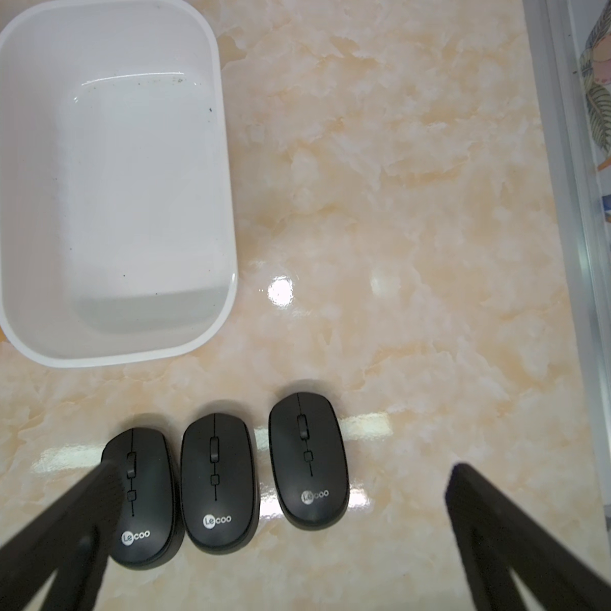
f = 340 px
Q1. Is the black mice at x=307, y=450 too wide to fit between gripper fingers that open to 10 centimetres? Answer yes or no.
A1. no

Q2. Work out the camera-relative left/right, up/down and forward/back move that takes the black mice at x=307, y=450 to the spot where the black mouse at x=147, y=535 is. (Unit: cm)
A2. 11.7 centimetres left, 5.4 centimetres down and 1.1 centimetres back

